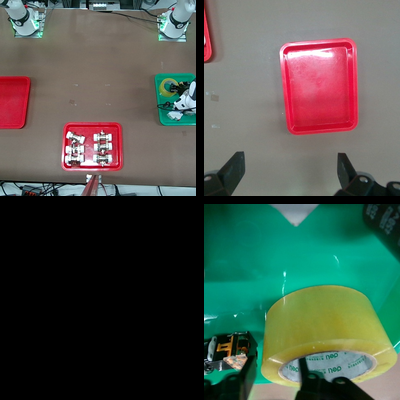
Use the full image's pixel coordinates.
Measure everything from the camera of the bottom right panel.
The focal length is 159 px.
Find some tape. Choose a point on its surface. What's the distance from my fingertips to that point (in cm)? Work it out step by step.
Where the fingertips would meet: pixel (277, 363), depth: about 16.4 cm
Tape: pixel (326, 314), depth: about 10.9 cm
Forward = object depth - fingertip depth = 10.9 - 16.4 = -5.5 cm
Right of the fingertips: about 3.8 cm
Down from the fingertips: about -5.5 cm
Total distance = sqrt(forward^2 + right^2 + down^2) = sqrt((-5.5)^2 + 3.8^2 + (-5.5)^2) = 8.7 cm
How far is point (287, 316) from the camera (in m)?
0.120
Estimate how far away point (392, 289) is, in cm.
12.8
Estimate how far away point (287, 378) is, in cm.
14.8
